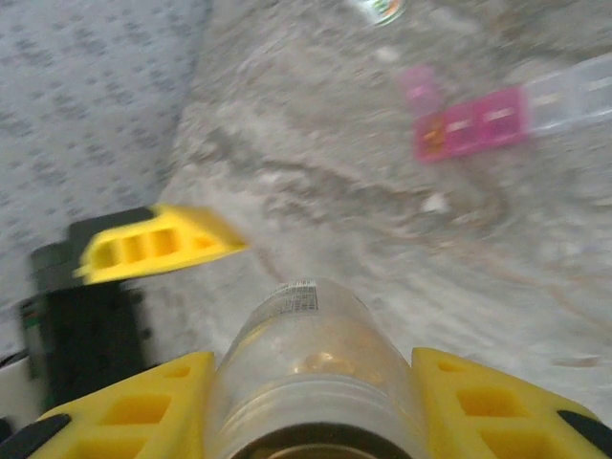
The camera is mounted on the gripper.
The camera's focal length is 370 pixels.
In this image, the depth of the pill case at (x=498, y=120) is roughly 27.3 centimeters.
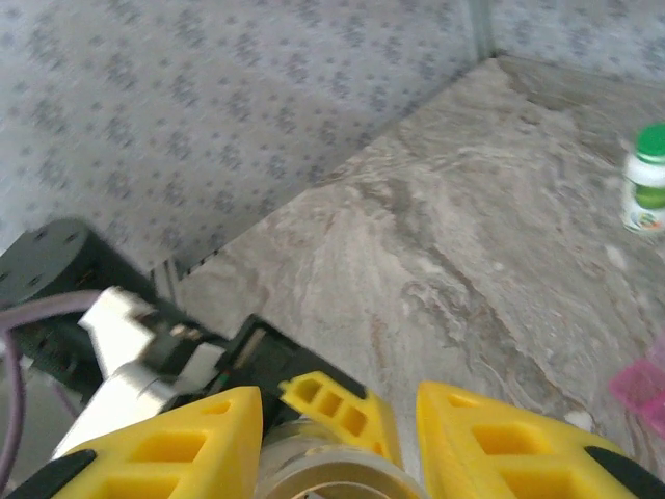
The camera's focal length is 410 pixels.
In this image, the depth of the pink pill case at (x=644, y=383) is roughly 33.5 centimeters.
